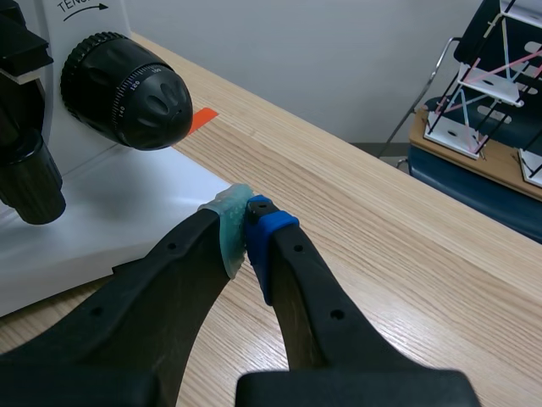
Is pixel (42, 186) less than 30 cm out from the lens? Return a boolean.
True
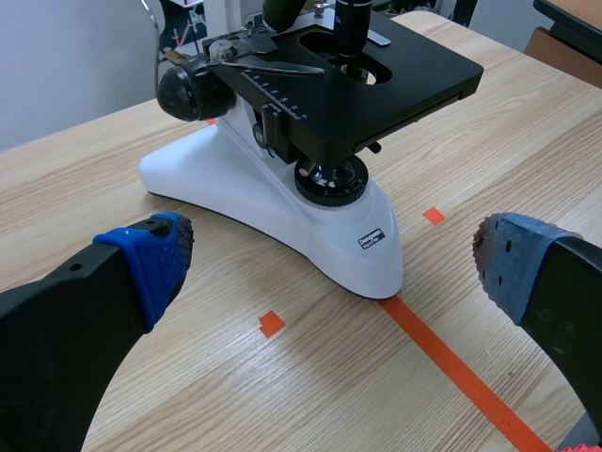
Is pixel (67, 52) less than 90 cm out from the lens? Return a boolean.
False
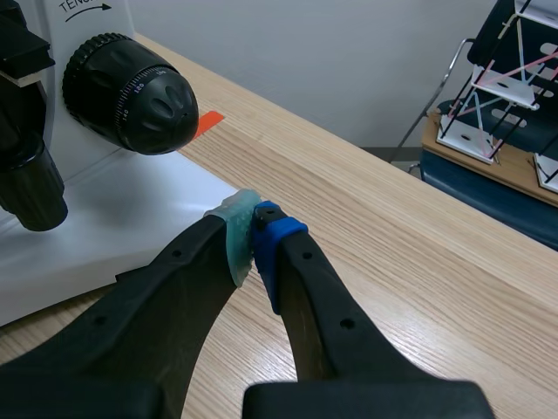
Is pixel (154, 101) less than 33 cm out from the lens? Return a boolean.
True
